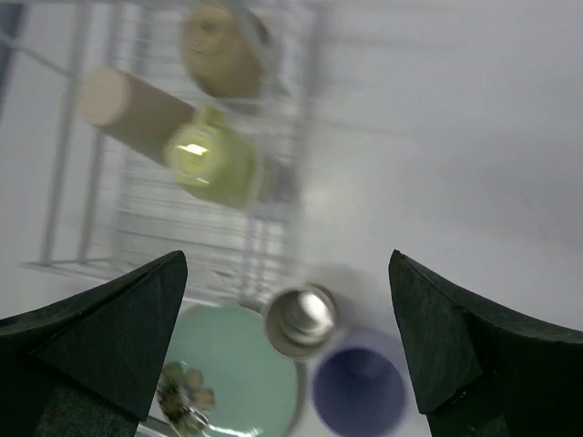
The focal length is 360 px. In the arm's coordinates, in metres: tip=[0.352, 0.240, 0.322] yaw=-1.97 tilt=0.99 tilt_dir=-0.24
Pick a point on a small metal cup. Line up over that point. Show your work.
Small metal cup: at (301, 318)
Spot straight below the gripper: (356, 254)
Error right in the image: about -0.068 m
Error up in the image: about -0.079 m
Image right, in the arm's axes = (cos(yaw), sin(yaw)) = (cos(-1.97), sin(-1.97)) = (-0.389, -0.921)
Image up, in the arm's axes = (-sin(yaw), cos(yaw)) = (0.921, -0.389)
Move = error right * image right + error up * image up = -0.068 * (-0.389, -0.921) + (-0.079) * (0.921, -0.389) = (-0.046, 0.093) m
Goal = tip + move = (0.352, 0.240) + (-0.046, 0.093) = (0.306, 0.333) m
Distance to move = sqrt((-0.046)^2 + 0.093^2) = 0.104 m
Already lined up (within 0.02 m)? 0.104 >= 0.02, so no
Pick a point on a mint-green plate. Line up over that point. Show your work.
Mint-green plate: at (221, 341)
Spot straight below the gripper: (356, 254)
Error right in the image: about -0.176 m
Error up in the image: about -0.115 m
Image right, in the arm's axes = (cos(yaw), sin(yaw)) = (cos(-1.97), sin(-1.97)) = (-0.389, -0.921)
Image up, in the arm's axes = (-sin(yaw), cos(yaw)) = (0.921, -0.389)
Move = error right * image right + error up * image up = -0.176 * (-0.389, -0.921) + (-0.115) * (0.921, -0.389) = (-0.037, 0.207) m
Goal = tip + move = (0.352, 0.240) + (-0.037, 0.207) = (0.315, 0.447) m
Distance to move = sqrt((-0.037)^2 + 0.207^2) = 0.210 m
Already lined up (within 0.02 m)? 0.210 >= 0.02, so no
